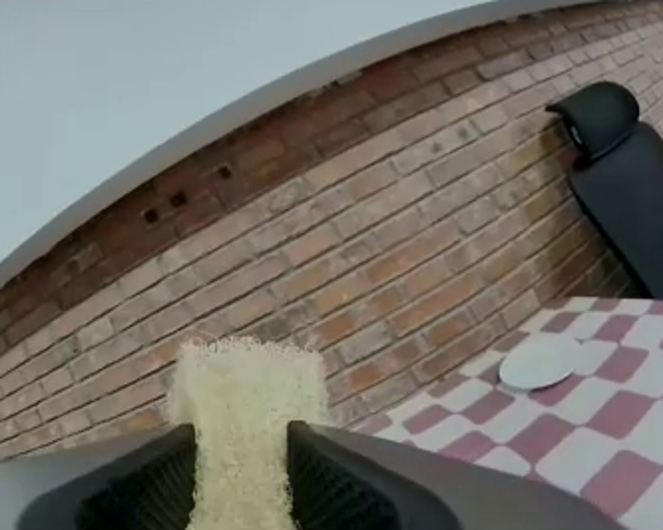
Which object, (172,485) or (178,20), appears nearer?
(172,485)

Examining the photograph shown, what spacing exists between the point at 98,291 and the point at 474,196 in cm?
93.0

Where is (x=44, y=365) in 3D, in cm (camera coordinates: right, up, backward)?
(-73.4, -27.1, -53.3)

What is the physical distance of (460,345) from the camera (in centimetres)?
68.6

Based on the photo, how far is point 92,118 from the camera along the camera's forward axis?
462 millimetres

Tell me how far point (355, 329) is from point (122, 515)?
24.26 inches

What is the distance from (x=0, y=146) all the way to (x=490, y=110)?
1238 millimetres

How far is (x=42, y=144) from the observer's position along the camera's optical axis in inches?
17.27

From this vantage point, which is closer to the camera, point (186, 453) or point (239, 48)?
point (186, 453)

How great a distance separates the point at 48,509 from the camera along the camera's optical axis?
0.032 metres

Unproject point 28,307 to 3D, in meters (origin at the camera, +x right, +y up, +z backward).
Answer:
(-0.789, -0.112, -0.536)

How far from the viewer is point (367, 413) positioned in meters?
0.643

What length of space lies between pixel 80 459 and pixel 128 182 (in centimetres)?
62.9

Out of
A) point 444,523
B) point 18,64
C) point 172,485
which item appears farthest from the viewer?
point 18,64

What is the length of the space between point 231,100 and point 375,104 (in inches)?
14.00

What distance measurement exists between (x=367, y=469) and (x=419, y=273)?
2.092 feet

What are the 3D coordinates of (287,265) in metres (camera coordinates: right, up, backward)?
(-0.092, -0.002, -0.643)

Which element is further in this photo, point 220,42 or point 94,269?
point 94,269

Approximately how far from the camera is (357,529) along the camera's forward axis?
6.6cm

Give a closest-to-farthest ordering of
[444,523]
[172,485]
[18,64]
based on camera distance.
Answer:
[444,523] < [172,485] < [18,64]

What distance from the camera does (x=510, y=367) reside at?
0.569 meters

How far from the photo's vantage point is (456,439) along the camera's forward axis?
18.21 inches

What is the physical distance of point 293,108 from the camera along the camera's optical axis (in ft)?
2.209
